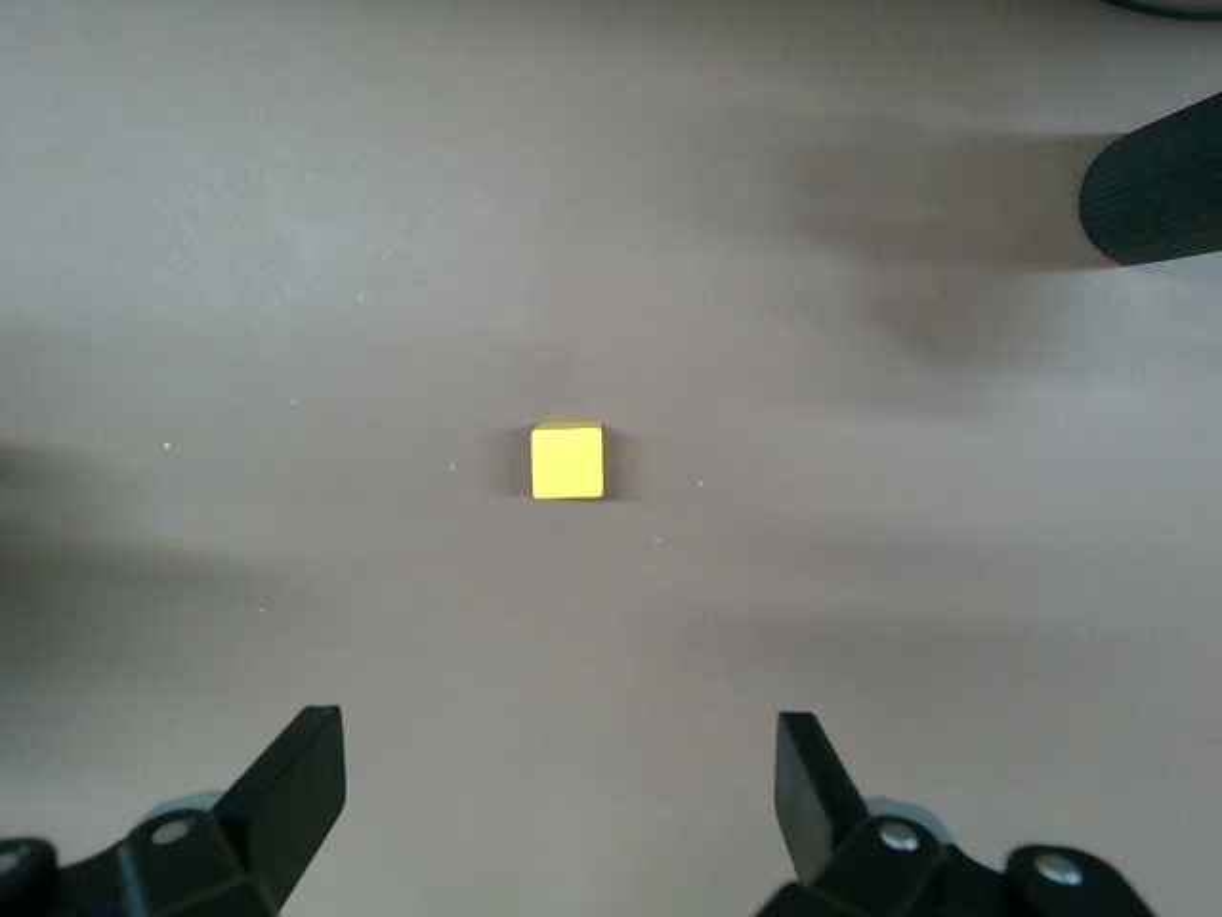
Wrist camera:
<question>What width must the gripper clear to close on the block?
1) 19 cm 2) 5 cm 3) 3 cm 4) 10 cm</question>
<answer>2</answer>
